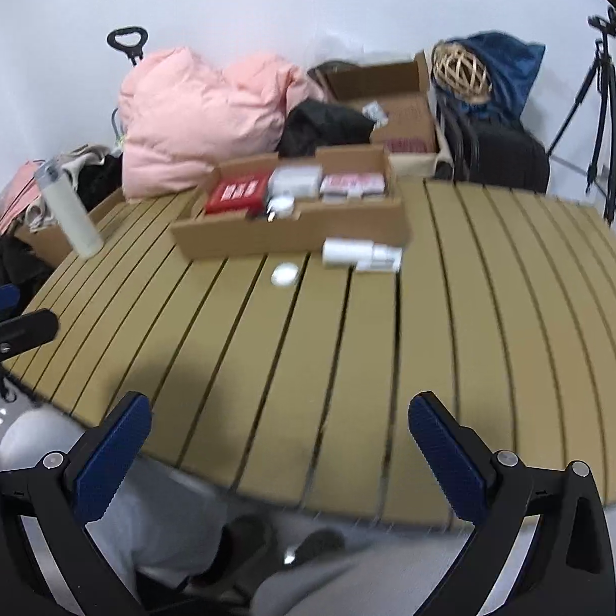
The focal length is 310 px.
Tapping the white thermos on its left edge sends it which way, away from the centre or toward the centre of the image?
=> toward the centre
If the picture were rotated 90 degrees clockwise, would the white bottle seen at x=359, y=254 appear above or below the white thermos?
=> below
